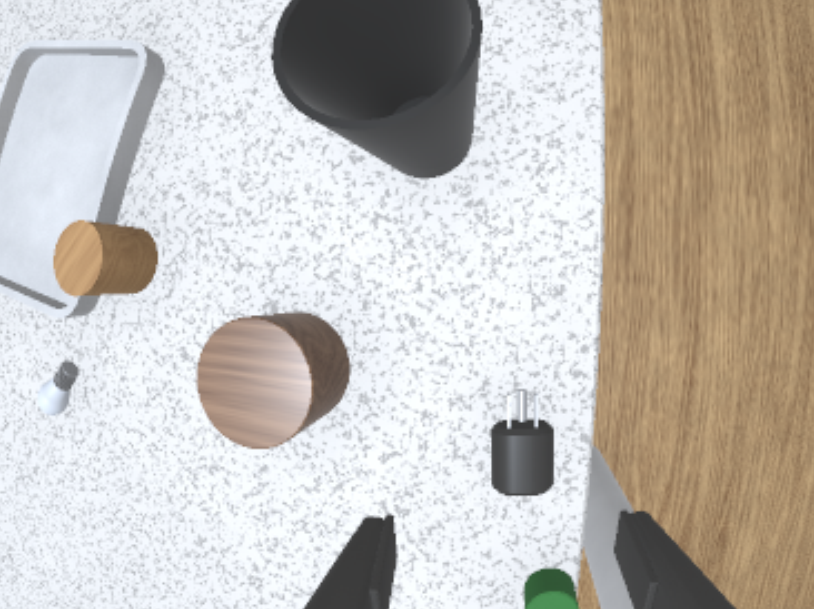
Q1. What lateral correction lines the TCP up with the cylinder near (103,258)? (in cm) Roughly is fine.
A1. That's 19 cm left.

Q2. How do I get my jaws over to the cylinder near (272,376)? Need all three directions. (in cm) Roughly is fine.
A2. Looks like 9 cm left, 2 cm up and 8 cm forward.

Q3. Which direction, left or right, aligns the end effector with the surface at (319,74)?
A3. Left for the surface at (319,74).

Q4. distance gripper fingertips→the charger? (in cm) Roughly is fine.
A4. It measures 10 cm.

